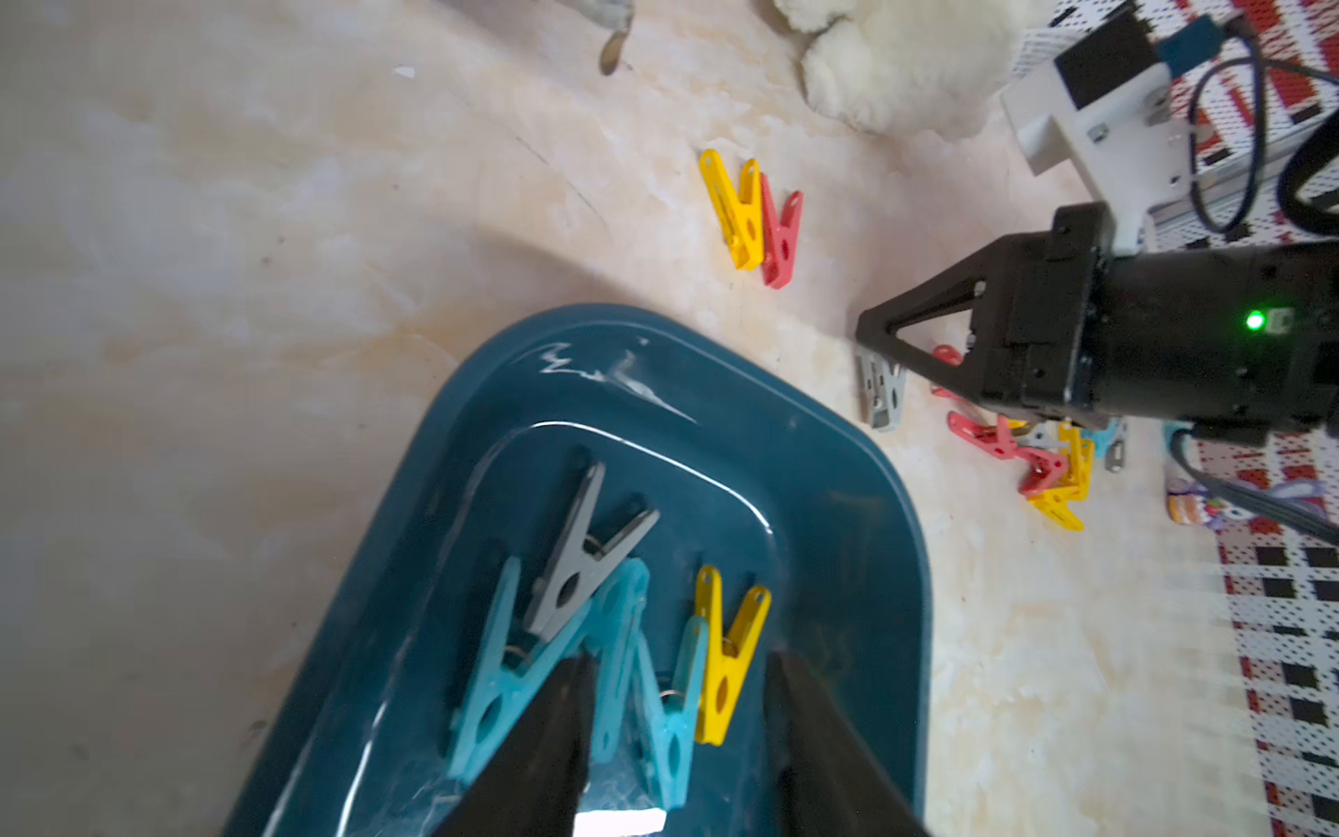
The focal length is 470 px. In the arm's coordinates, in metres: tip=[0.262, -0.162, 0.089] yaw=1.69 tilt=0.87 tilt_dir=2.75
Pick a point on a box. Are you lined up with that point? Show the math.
Box: pixel (833, 449)
Going straight down, the gripper lands at: (573, 631)
Error right in the image ≈ 0.072 m
Error up in the image ≈ 0.054 m
Image right, in the arm's axes = (cos(yaw), sin(yaw)) = (cos(1.69), sin(1.69)) = (-0.119, 0.993)
Image up, in the arm's axes = (-sin(yaw), cos(yaw)) = (-0.993, -0.119)
Move = error right × image right + error up × image up = 0.072 × (-0.119, 0.993) + 0.054 × (-0.993, -0.119) = (-0.062, 0.065) m
New position = tip + move = (0.262, -0.162) + (-0.062, 0.065) = (0.200, -0.097) m
Length of the move = √((-0.062)² + 0.065²) = 0.090 m
Lined up (within 0.02 m)? 0.090 ≥ 0.02, so no
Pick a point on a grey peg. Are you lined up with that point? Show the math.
Grey peg: pixel (881, 391)
Going straight down, the gripper lands at: (573, 631)
Error right in the image ≈ 0.166 m
Error up in the image ≈ 0.100 m
Image right, in the arm's axes = (cos(yaw), sin(yaw)) = (cos(1.69), sin(1.69)) = (-0.119, 0.993)
Image up, in the arm's axes = (-sin(yaw), cos(yaw)) = (-0.993, -0.119)
Move = error right × image right + error up × image up = 0.166 × (-0.119, 0.993) + 0.100 × (-0.993, -0.119) = (-0.119, 0.153) m
New position = tip + move = (0.262, -0.162) + (-0.119, 0.153) = (0.143, -0.009) m
Length of the move = √((-0.119)² + 0.153²) = 0.194 m
Lined up (within 0.02 m)? 0.194 ≥ 0.02, so no
